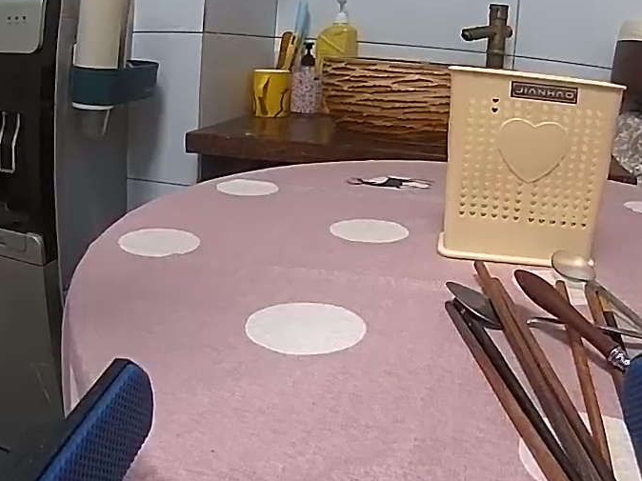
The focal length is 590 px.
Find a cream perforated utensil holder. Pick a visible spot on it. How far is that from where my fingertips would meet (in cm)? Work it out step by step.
Where the fingertips would meet: at (386, 345), depth: about 13.1 cm
Cream perforated utensil holder: at (531, 140), depth: about 44.5 cm
Forward = object depth - fingertip depth = 44.5 - 13.1 = 31.4 cm
Right of the fingertips: about 11.2 cm
Down from the fingertips: about -7.6 cm
Total distance = sqrt(forward^2 + right^2 + down^2) = sqrt(31.4^2 + 11.2^2 + (-7.6)^2) = 34.2 cm
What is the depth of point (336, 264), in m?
0.445
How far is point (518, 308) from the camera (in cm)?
38.6
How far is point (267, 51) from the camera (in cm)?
136.7
